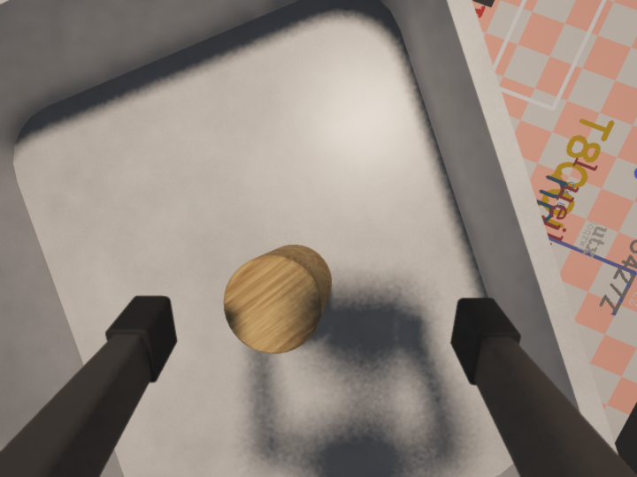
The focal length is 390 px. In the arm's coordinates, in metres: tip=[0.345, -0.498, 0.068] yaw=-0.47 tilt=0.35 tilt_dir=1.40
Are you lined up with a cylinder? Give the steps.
Cylinder: pixel (278, 299)
Going straight down, the gripper lands at: (339, 264)
Error right in the picture: about -0.022 m
Error up in the picture: about -0.007 m
Picture right, in the arm's axes = (cos(yaw), sin(yaw)) = (cos(-0.47), sin(-0.47)) = (0.892, -0.453)
Picture up, in the arm's axes = (-sin(yaw), cos(yaw)) = (0.453, 0.892)
Move = error right * picture right + error up * picture up = -0.022 * (0.892, -0.453) + (-0.007) * (0.453, 0.892) = (-0.023, 0.004) m
Goal = tip + move = (0.345, -0.498) + (-0.023, 0.004) = (0.322, -0.494) m
Distance to move = sqrt((-0.023)^2 + 0.004^2) = 0.023 m
Lined up (within 0.02 m)? 0.023 >= 0.02, so no
